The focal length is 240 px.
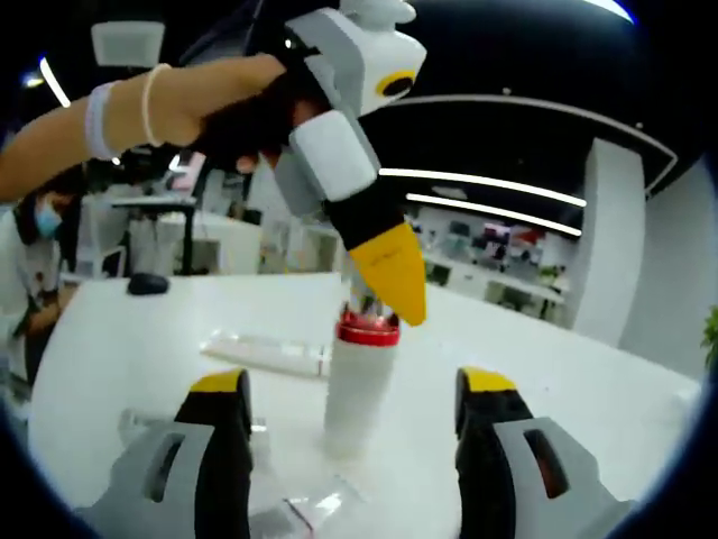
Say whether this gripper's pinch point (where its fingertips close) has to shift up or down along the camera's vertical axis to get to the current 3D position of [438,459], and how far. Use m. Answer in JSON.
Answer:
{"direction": "down", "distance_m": 0.116}

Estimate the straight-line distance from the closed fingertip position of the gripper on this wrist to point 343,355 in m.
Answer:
0.019

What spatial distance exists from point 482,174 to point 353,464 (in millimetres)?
4755

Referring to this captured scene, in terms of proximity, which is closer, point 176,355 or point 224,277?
point 176,355

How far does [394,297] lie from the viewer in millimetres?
97

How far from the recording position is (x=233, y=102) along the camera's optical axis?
0.085m

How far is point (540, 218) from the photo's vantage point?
3545mm

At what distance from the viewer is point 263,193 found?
421.8 cm

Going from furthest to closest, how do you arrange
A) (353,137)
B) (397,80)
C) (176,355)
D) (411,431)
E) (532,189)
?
(532,189) → (176,355) → (411,431) → (397,80) → (353,137)

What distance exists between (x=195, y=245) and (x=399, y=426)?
1.926 m

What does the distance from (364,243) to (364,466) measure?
17.9 cm

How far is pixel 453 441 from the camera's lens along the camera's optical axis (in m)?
0.176

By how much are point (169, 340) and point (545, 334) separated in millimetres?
891

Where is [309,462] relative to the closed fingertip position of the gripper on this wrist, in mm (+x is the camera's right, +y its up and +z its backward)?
(-47, -97, -12)

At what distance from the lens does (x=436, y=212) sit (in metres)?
4.557

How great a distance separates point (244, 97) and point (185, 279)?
52.8 centimetres

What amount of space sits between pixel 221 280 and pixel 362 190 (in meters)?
0.545

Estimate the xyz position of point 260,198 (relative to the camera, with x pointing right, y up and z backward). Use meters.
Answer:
(-1.819, 1.375, -4.232)

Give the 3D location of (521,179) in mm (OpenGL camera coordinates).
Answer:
(3086, 1671, -3405)

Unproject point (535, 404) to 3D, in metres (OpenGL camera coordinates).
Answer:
(0.259, -0.195, -0.225)

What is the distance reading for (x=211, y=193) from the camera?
4.288 meters

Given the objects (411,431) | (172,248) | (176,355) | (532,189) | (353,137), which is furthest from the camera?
(532,189)

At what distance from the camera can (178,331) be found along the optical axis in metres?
0.263

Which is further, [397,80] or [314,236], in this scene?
[314,236]

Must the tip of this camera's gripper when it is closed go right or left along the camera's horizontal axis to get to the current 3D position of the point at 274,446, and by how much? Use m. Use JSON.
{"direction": "left", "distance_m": 0.077}

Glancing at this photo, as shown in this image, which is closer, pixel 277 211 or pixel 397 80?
pixel 397 80

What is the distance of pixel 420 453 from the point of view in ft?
0.534
